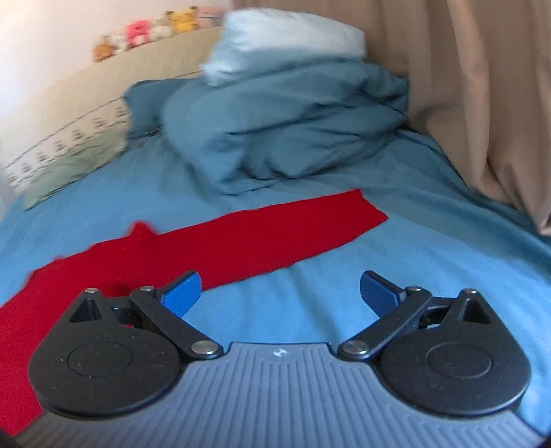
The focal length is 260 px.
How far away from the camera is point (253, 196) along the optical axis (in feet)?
1.40

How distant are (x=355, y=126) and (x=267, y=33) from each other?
28.1cm

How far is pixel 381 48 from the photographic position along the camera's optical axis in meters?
0.55

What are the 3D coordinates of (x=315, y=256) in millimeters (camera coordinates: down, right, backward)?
(41, 41, -295)

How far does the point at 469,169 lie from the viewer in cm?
33.6

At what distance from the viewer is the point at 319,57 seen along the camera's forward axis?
0.50m

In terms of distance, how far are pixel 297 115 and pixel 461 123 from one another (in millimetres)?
311

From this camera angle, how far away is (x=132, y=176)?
70.5cm

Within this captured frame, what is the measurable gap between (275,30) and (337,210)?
0.43 meters

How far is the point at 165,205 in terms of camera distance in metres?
0.47

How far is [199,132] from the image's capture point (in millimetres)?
422

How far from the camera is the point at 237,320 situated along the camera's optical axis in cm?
24.0

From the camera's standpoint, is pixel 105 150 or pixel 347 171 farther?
pixel 105 150

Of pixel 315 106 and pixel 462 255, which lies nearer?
pixel 462 255

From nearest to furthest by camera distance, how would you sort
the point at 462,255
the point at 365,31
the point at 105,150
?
the point at 462,255
the point at 365,31
the point at 105,150

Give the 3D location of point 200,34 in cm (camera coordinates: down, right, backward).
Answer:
(-114.4, -49.3, -121.4)

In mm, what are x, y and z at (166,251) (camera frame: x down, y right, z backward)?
(44, -166, -345)

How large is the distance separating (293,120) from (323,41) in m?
0.27

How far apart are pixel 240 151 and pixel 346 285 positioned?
0.28m

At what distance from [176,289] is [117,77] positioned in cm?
159.1

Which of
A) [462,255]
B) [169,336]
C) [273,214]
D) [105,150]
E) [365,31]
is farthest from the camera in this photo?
[105,150]

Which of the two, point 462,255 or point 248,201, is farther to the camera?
point 248,201

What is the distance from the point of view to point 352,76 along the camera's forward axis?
19.35 inches
